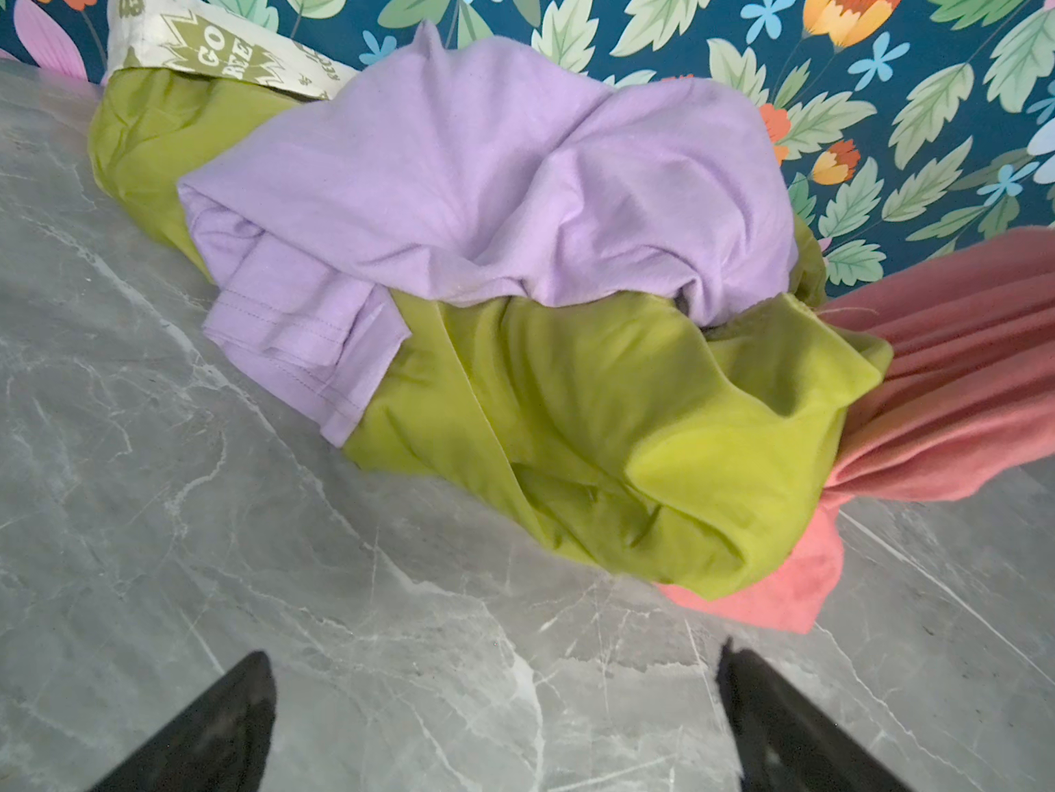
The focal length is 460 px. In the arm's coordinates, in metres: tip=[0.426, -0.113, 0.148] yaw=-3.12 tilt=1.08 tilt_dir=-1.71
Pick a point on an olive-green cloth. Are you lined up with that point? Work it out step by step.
Olive-green cloth: pixel (648, 438)
Going straight down, the gripper lands at: (415, 717)
Gap right in the picture ≈ 0.068 m
Gap up in the picture ≈ 0.083 m
Picture right, in the arm's axes = (cos(yaw), sin(yaw)) = (cos(-3.12), sin(-3.12)) = (-1.000, -0.022)
Picture up, in the arm's axes = (-sin(yaw), cos(yaw)) = (0.022, -1.000)
Move = gap right × picture right + gap up × picture up = 0.068 × (-1.000, -0.022) + 0.083 × (0.022, -1.000) = (-0.066, -0.084) m
New position = tip + move = (0.426, -0.113) + (-0.066, -0.084) = (0.360, -0.197) m
Distance to move = √((-0.066)² + (-0.084)²) = 0.107 m
Lined up (within 0.02 m)? 0.107 ≥ 0.02, so no
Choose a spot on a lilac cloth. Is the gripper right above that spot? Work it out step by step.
Lilac cloth: pixel (479, 178)
Going straight down, the gripper lands at: (415, 717)
Gap right in the picture ≈ -0.001 m
Gap up in the picture ≈ 0.236 m
Picture right, in the arm's axes = (cos(yaw), sin(yaw)) = (cos(-3.12), sin(-3.12)) = (-1.000, -0.022)
Picture up, in the arm's axes = (-sin(yaw), cos(yaw)) = (0.022, -1.000)
Move = gap right × picture right + gap up × picture up = -0.001 × (-1.000, -0.022) + 0.236 × (0.022, -1.000) = (0.006, -0.236) m
New position = tip + move = (0.426, -0.113) + (0.006, -0.236) = (0.432, -0.349) m
Distance to move = √(0.006² + (-0.236)²) = 0.236 m
Lined up (within 0.02 m)? 0.236 ≥ 0.02, so no
